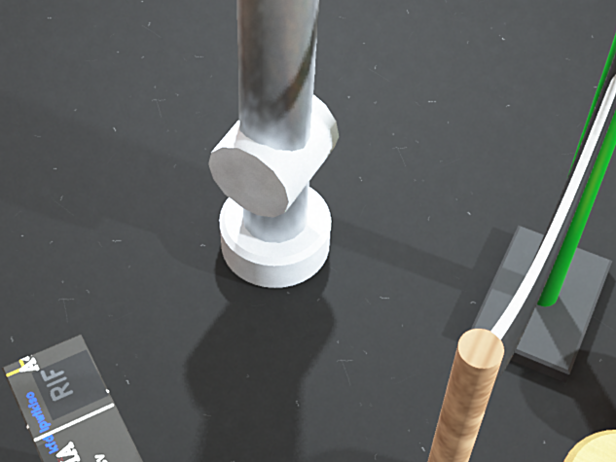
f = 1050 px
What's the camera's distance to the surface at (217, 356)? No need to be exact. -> 718 millimetres
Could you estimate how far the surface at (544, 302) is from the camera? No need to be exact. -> 725 millimetres
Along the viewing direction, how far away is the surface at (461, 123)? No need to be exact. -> 855 millimetres
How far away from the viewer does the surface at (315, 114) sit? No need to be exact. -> 678 millimetres
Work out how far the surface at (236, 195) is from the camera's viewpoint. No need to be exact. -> 691 millimetres
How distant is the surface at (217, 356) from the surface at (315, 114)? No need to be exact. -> 179 millimetres
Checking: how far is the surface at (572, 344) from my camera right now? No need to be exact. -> 712 millimetres
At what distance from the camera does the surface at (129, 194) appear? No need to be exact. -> 803 millimetres
